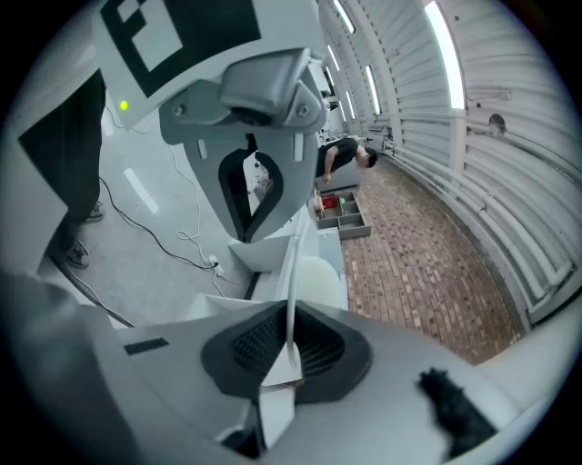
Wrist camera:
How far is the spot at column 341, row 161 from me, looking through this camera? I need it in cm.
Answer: 139.0 centimeters
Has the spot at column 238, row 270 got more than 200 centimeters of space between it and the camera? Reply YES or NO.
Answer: NO
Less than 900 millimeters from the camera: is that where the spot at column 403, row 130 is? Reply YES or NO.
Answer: NO
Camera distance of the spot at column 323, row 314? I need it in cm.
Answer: 7.6 centimeters
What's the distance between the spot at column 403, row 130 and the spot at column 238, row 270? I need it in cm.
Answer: 428.4 centimeters
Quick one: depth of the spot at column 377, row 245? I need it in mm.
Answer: 1250 millimeters
